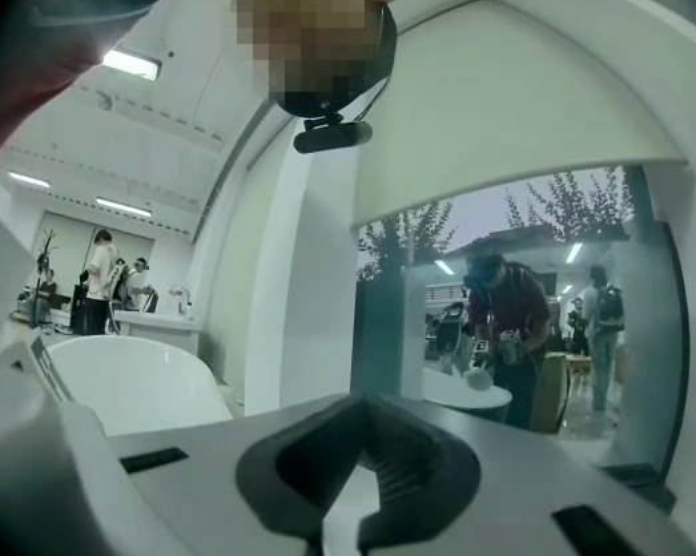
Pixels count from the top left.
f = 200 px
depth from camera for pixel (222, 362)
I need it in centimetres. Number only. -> 115.0
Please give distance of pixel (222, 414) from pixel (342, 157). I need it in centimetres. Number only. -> 84.2
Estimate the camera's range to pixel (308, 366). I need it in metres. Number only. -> 0.415
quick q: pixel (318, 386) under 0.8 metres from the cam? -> yep
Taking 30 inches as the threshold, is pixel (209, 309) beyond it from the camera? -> yep
